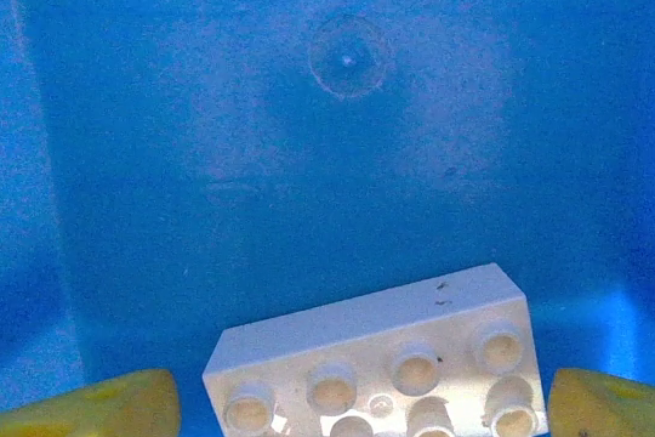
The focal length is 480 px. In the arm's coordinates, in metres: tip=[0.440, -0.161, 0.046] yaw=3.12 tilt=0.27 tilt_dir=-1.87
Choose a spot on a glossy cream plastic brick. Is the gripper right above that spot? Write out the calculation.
Glossy cream plastic brick: at (379, 391)
Where the gripper would land: (363, 395)
Error right in the picture: about 0.003 m
Error up in the picture: about 0.002 m
Picture right, in the arm's axes = (cos(yaw), sin(yaw)) = (cos(3.12), sin(3.12)) = (-1.000, 0.022)
Picture up, in the arm's axes = (-sin(yaw), cos(yaw)) = (-0.022, -1.000)
Move = error right * picture right + error up * picture up = 0.003 * (-1.000, 0.022) + 0.002 * (-0.022, -1.000) = (-0.003, -0.002) m
New position = tip + move = (0.440, -0.161) + (-0.003, -0.002) = (0.437, -0.163) m
Distance to move = sqrt((-0.003)^2 + (-0.002)^2) = 0.004 m
Lined up (within 0.02 m)? 0.004 < 0.02, so yes
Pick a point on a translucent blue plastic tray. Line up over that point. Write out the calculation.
Translucent blue plastic tray: at (343, 165)
Where the gripper would land: (363, 395)
Error right in the picture: about -0.003 m
Error up in the picture: about 0.043 m
Picture right, in the arm's axes = (cos(yaw), sin(yaw)) = (cos(3.12), sin(3.12)) = (-1.000, 0.022)
Picture up, in the arm's axes = (-sin(yaw), cos(yaw)) = (-0.022, -1.000)
Move = error right * picture right + error up * picture up = -0.003 * (-1.000, 0.022) + 0.043 * (-0.022, -1.000) = (0.002, -0.043) m
New position = tip + move = (0.440, -0.161) + (0.002, -0.043) = (0.442, -0.204) m
Distance to move = sqrt(0.002^2 + (-0.043)^2) = 0.043 m
Lined up before moving (within 0.02 m)? 0.043 >= 0.02, so no
